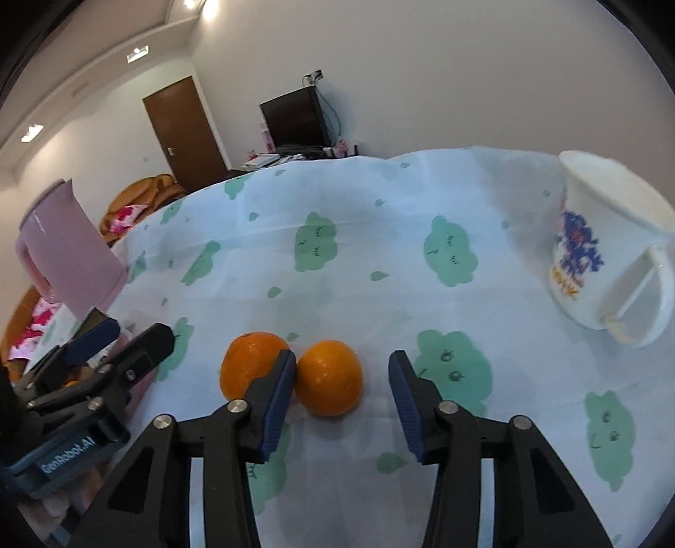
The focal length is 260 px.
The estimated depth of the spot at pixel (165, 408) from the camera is 14.8cm.
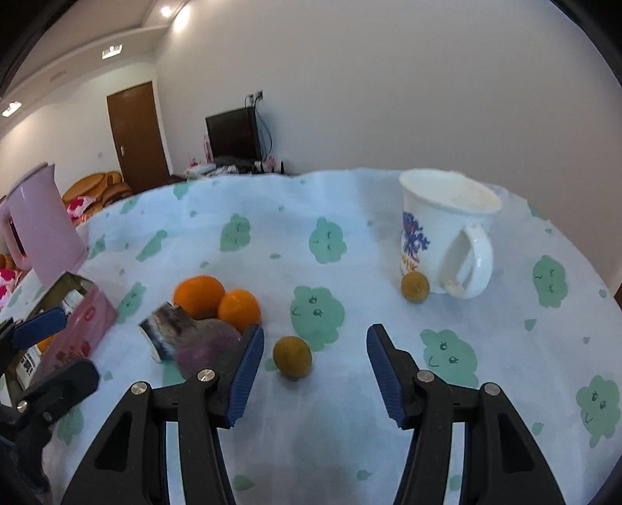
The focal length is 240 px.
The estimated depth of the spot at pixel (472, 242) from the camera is 14.6cm.
